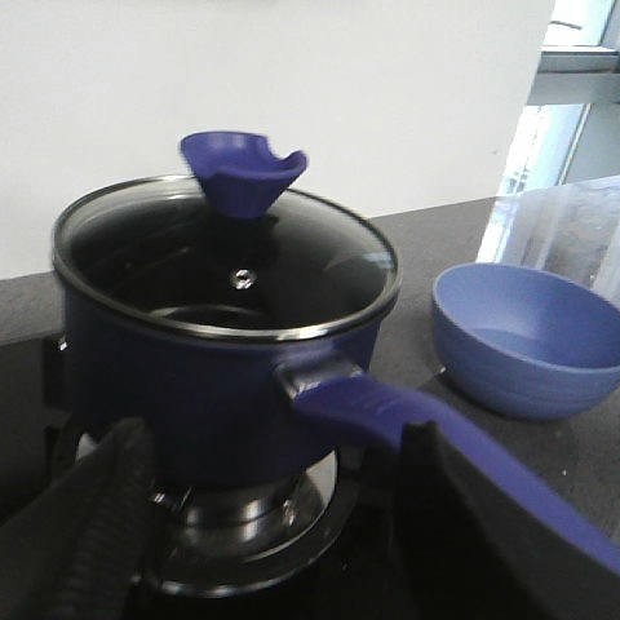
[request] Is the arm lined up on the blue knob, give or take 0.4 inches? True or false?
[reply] False.
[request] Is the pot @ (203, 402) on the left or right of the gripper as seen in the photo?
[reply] Left.
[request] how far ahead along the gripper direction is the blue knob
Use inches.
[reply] ~6.9 inches.
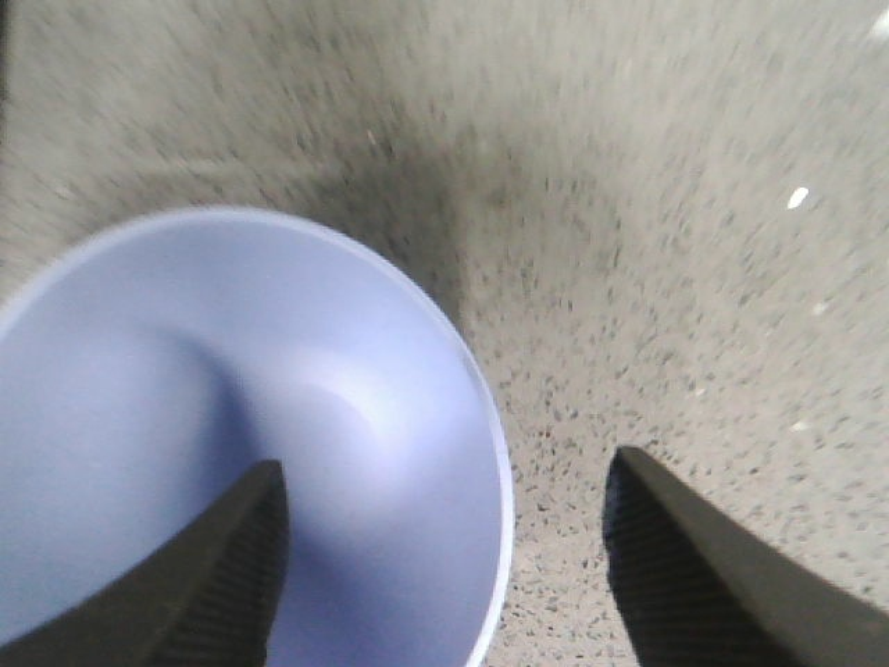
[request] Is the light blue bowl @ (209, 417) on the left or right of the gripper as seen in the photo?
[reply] Left.
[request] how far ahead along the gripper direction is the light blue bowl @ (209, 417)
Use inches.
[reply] ~4.4 inches.
